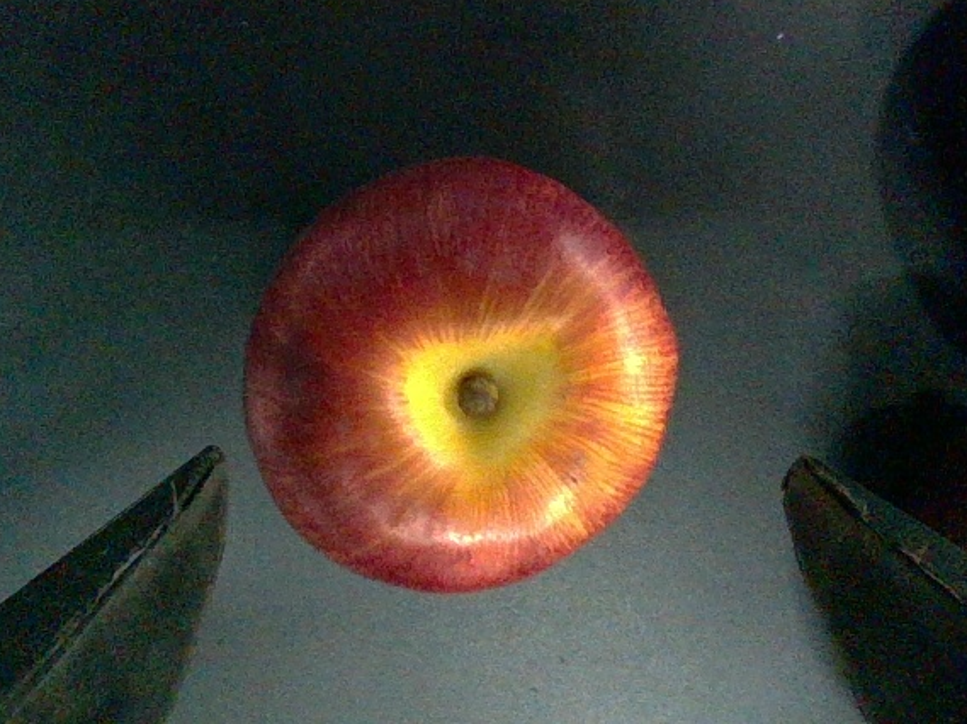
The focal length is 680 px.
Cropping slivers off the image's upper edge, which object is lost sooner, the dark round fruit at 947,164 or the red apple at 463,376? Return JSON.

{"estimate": "the dark round fruit"}

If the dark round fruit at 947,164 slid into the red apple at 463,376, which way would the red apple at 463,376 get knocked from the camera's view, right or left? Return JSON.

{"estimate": "left"}

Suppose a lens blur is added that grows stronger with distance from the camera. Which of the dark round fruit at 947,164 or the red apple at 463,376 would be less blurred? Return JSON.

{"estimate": "the red apple"}

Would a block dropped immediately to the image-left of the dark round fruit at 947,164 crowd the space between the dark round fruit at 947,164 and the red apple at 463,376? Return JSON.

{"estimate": "yes"}

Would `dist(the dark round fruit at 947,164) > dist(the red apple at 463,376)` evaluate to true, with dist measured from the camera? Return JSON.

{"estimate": "yes"}

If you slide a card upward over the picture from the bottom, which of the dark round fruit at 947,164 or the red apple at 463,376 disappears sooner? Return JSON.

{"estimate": "the red apple"}

